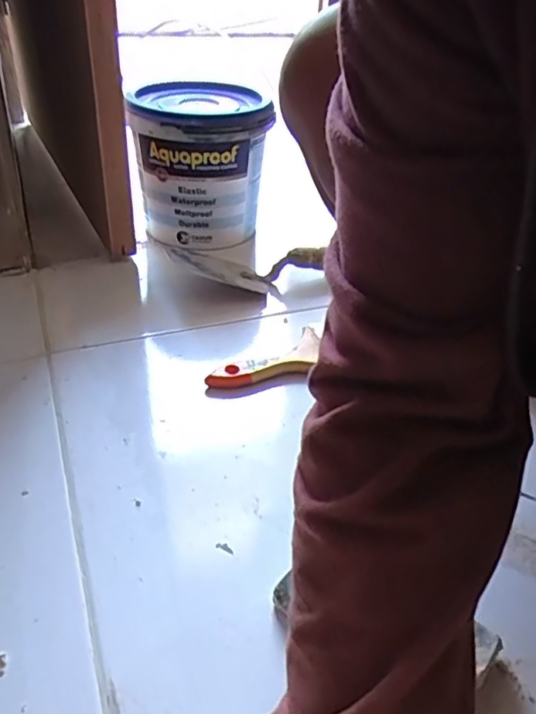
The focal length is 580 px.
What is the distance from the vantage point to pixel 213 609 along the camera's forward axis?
0.402 metres

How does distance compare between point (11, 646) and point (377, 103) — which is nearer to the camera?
point (377, 103)

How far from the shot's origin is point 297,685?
243 millimetres

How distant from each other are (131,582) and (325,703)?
0.740ft

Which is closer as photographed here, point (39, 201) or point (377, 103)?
point (377, 103)

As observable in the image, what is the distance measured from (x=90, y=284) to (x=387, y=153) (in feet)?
1.996

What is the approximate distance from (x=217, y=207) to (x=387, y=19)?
24.46 inches

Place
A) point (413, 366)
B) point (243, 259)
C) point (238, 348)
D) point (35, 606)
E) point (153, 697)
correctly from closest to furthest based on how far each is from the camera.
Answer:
1. point (413, 366)
2. point (153, 697)
3. point (35, 606)
4. point (238, 348)
5. point (243, 259)

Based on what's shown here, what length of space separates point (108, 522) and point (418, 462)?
300mm

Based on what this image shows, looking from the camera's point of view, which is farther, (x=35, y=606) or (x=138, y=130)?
(x=138, y=130)

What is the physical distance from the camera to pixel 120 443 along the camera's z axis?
1.716ft

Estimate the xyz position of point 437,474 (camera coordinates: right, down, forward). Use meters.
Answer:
(0.070, 0.049, 0.240)

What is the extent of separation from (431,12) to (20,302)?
27.62 inches

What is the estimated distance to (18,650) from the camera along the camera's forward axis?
0.371 metres

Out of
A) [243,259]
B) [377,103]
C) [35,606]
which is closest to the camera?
[377,103]

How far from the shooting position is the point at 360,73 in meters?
0.206

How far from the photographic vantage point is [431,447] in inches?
9.44

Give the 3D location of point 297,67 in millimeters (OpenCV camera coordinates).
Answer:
(20, -199, 399)

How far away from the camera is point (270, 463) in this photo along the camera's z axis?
51.4cm

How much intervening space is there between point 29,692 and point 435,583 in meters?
0.270

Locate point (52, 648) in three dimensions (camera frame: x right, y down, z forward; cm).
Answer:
(-14.0, 19.0, 37.5)

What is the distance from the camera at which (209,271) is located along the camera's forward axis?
72.0 cm

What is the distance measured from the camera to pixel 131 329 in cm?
66.3
